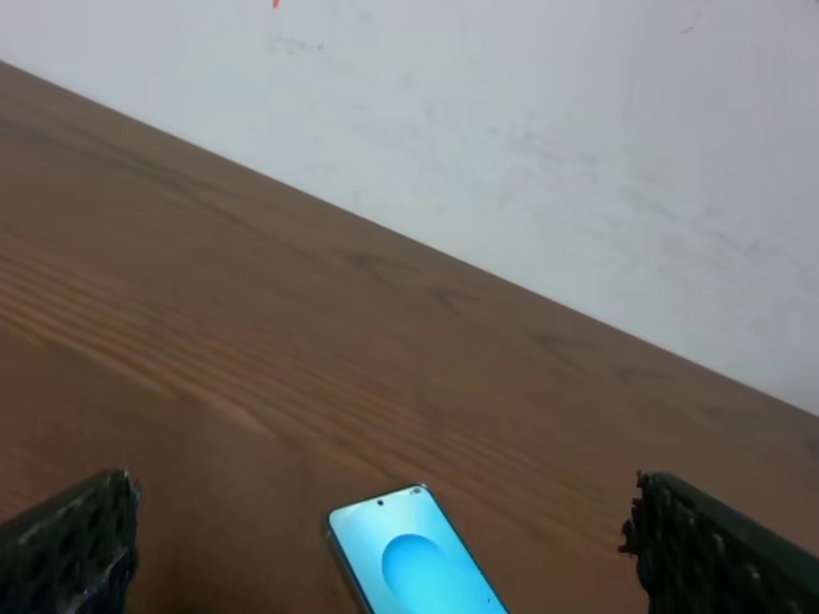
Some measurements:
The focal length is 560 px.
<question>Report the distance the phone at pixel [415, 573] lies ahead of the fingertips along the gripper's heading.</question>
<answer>To be level with the phone at pixel [415, 573], the gripper must still advance 11.6 centimetres.</answer>
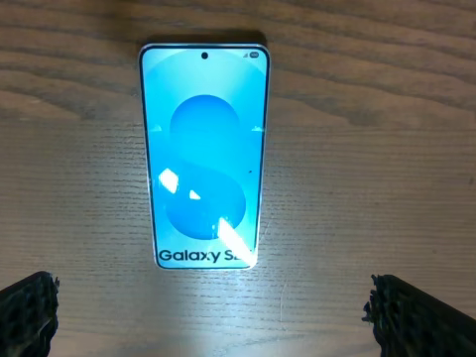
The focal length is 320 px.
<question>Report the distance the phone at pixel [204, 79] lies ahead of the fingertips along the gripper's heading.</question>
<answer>To be level with the phone at pixel [204, 79], the gripper must still advance 10.6 centimetres.</answer>
